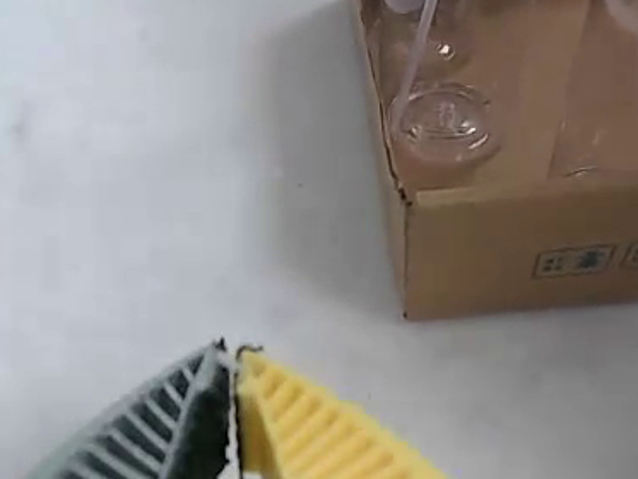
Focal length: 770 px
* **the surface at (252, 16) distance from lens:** 31.1 centimetres.
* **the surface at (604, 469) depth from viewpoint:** 19.4 centimetres.
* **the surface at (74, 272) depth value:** 24.1 centimetres.
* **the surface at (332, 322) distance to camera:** 22.4 centimetres.
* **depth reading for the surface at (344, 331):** 22.2 centimetres.
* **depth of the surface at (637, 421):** 20.1 centimetres.
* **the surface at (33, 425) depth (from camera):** 21.2 centimetres.
